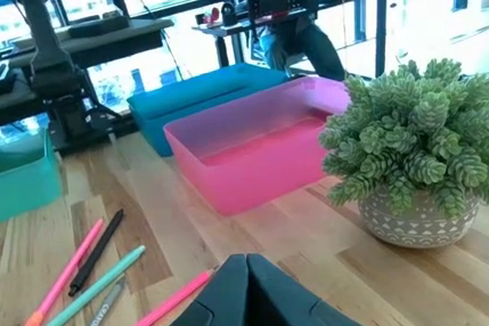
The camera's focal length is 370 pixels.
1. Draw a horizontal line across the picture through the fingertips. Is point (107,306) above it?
No
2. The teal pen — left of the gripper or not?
Yes
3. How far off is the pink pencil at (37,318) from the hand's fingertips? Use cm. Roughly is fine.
29 cm
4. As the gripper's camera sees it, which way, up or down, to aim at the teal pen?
Down
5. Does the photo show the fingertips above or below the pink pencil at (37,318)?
Above
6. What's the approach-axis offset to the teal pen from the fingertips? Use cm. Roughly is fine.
23 cm
